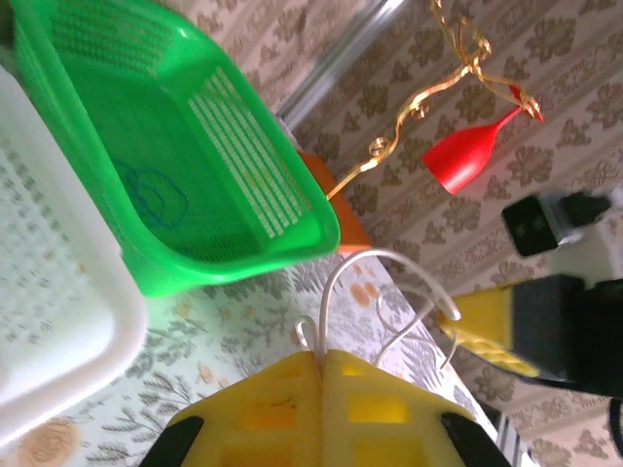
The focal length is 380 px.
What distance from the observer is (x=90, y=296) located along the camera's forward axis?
8.09 inches

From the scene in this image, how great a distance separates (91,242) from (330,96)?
67.7 cm

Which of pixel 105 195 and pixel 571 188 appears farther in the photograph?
pixel 571 188

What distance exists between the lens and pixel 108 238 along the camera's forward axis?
21.5 centimetres

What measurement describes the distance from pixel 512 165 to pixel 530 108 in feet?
0.404

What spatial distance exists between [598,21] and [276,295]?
61.3 cm

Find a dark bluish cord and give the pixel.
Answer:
(151, 195)

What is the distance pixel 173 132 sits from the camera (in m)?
0.492

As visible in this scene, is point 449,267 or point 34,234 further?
point 449,267

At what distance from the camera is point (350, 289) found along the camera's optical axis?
573mm

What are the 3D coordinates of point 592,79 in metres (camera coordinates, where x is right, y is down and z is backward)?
(0.418, -0.233, -0.565)

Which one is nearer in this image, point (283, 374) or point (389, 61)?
point (283, 374)

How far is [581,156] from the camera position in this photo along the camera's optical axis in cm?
58.1

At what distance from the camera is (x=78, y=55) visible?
432 mm

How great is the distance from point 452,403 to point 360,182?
2.399 feet

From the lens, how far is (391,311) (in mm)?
618

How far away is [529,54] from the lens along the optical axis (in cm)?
60.4

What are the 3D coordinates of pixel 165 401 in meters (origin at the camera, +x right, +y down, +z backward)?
(-0.114, 0.128, -0.289)
